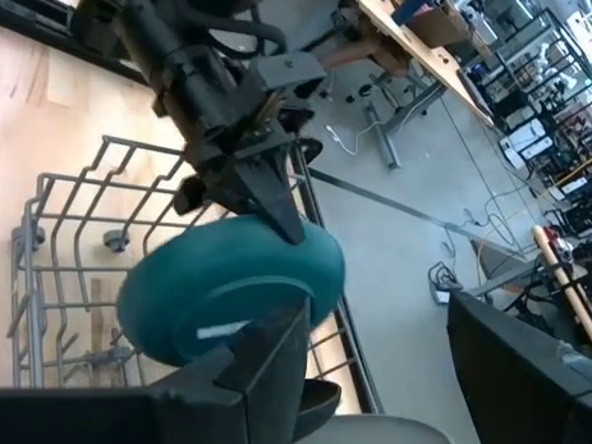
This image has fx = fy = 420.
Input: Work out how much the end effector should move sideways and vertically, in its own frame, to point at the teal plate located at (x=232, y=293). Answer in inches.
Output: 3.5 inches left / 3.6 inches down.
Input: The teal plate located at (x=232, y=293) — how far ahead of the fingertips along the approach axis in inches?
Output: Approx. 6.7 inches.
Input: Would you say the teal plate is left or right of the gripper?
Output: Left.
